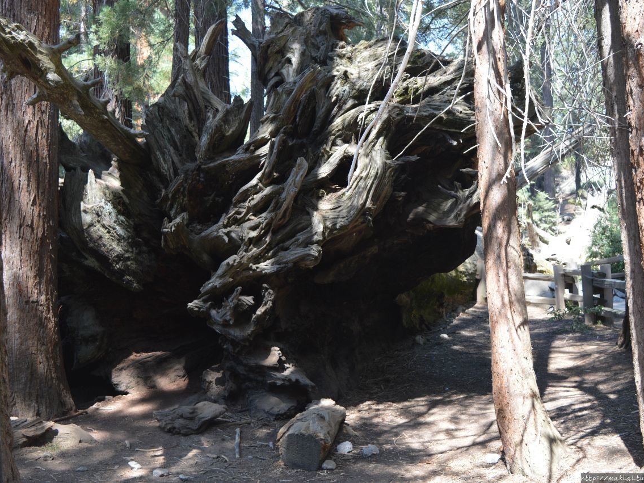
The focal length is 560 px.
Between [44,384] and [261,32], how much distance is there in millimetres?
8083

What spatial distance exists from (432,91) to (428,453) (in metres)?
4.14

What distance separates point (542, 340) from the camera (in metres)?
9.47

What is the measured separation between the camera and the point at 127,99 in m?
9.23

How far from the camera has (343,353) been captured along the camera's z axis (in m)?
8.01

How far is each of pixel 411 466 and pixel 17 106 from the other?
5655mm

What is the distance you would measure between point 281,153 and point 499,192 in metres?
2.81

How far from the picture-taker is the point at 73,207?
7069 millimetres

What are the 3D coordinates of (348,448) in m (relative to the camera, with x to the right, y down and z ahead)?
(0.26, 2.05, 5.58)

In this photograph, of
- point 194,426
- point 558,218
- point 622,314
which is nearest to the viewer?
point 194,426

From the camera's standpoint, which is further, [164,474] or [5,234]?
[5,234]

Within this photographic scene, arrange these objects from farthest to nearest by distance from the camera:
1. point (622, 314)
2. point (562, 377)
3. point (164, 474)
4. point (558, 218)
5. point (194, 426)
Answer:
point (558, 218) > point (622, 314) > point (562, 377) > point (194, 426) > point (164, 474)

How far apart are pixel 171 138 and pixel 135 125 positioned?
40.4ft

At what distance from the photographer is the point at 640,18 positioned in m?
3.88

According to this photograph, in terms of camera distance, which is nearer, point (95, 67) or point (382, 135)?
point (382, 135)

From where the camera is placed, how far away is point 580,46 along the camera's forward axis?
6.60m

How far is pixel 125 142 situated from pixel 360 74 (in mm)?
2981

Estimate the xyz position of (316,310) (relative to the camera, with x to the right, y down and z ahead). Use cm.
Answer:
(-8, 93, 757)

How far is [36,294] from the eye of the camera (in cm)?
621

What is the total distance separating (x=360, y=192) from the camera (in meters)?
6.30

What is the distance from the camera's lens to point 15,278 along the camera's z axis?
20.1 ft

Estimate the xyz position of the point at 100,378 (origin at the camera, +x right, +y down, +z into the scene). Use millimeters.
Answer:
(-3106, 1919, 7847)

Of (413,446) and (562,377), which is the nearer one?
(413,446)
